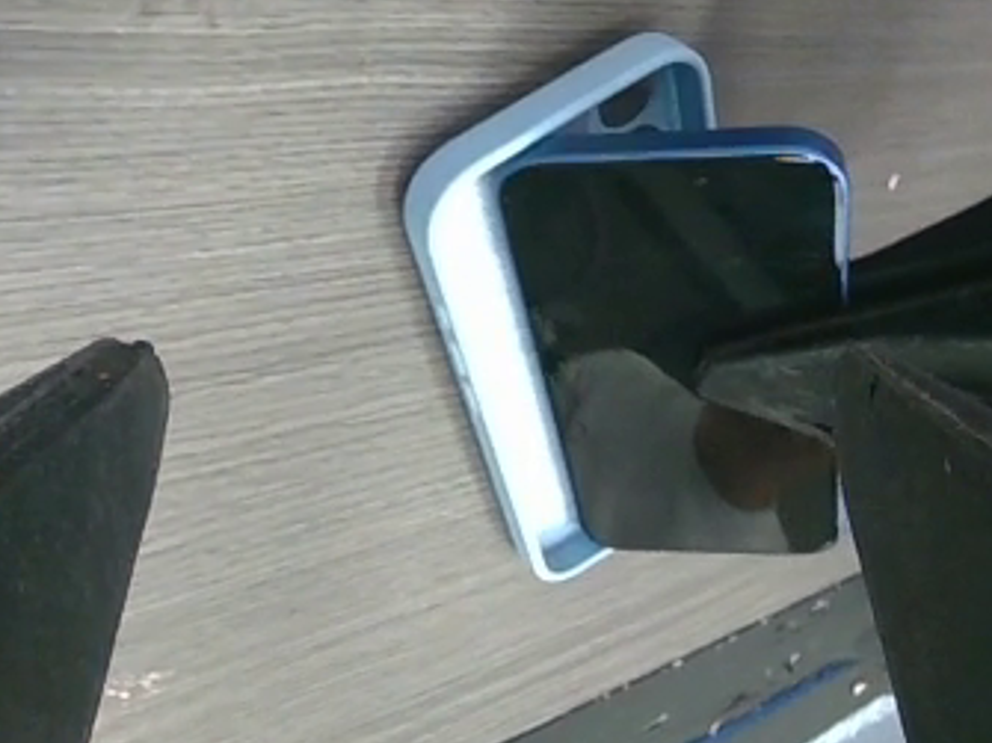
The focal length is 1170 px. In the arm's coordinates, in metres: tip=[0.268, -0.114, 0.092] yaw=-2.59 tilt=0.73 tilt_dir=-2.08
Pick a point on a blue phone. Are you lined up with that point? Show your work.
Blue phone: pixel (658, 247)
Spot straight below the gripper: (214, 131)
Offset right in the picture ≈ 0.078 m
Offset up in the picture ≈ -0.037 m
Picture right, in the arm's axes = (cos(yaw), sin(yaw)) = (cos(-2.59), sin(-2.59)) = (-0.852, -0.524)
Picture up, in the arm's axes = (-sin(yaw), cos(yaw)) = (0.524, -0.852)
Move = offset right × picture right + offset up × picture up = 0.078 × (-0.852, -0.524) + (-0.037) × (0.524, -0.852) = (-0.086, -0.009) m
Target = tip + move = (0.268, -0.114) + (-0.086, -0.009) = (0.182, -0.123) m
Distance to move = √((-0.086)² + (-0.009)²) = 0.086 m
Lined up (within 0.02 m)? 0.086 ≥ 0.02, so no
